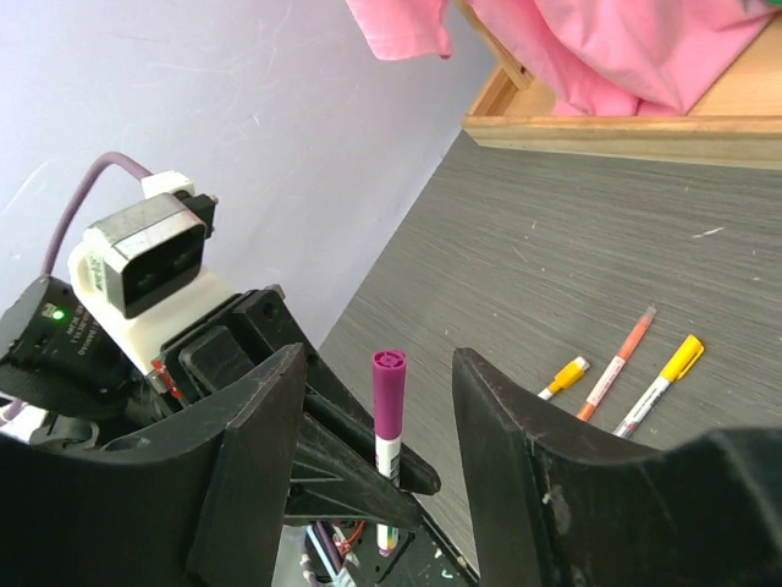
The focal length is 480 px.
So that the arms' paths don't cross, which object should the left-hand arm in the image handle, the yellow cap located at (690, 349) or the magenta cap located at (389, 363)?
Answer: the magenta cap
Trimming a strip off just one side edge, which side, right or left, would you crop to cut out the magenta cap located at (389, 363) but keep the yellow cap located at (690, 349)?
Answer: left
